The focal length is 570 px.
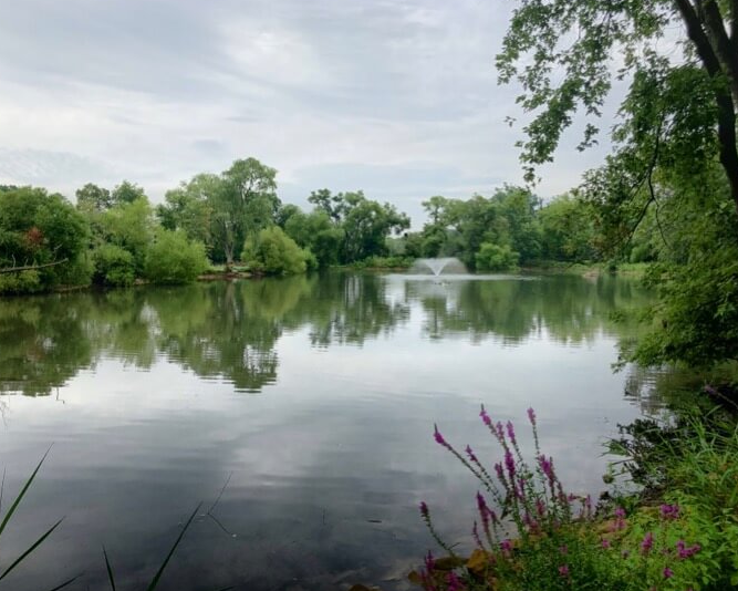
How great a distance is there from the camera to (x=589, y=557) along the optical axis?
272 centimetres

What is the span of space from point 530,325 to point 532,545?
17.4 metres

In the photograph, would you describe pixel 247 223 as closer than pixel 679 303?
No

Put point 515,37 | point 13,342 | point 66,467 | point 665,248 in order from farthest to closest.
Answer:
point 13,342, point 665,248, point 515,37, point 66,467

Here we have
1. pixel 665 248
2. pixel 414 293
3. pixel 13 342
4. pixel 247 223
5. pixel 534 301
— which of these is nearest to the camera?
pixel 665 248

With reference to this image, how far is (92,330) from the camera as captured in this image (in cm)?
1819

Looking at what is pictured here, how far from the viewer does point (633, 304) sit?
25.8 meters

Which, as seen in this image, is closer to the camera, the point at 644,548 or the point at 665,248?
the point at 644,548

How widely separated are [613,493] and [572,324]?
14772 millimetres

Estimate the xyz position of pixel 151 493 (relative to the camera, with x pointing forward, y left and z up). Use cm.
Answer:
(587, 225, -204)

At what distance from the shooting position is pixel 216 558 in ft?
15.2

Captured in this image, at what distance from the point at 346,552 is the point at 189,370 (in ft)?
27.1

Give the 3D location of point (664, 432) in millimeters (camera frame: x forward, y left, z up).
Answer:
(7535, -3925, -1815)

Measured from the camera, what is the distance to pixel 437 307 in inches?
1034

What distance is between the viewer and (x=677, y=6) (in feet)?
22.6

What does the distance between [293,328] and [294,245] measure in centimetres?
4732

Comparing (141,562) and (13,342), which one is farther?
(13,342)

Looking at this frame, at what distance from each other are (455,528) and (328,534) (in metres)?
1.14

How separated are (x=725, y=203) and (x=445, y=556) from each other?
6.35 metres

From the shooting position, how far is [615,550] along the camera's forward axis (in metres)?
2.99

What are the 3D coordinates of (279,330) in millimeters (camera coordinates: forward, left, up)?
(18310, 2891, -1123)

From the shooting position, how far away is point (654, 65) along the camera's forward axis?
7419mm

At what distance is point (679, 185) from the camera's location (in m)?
7.32
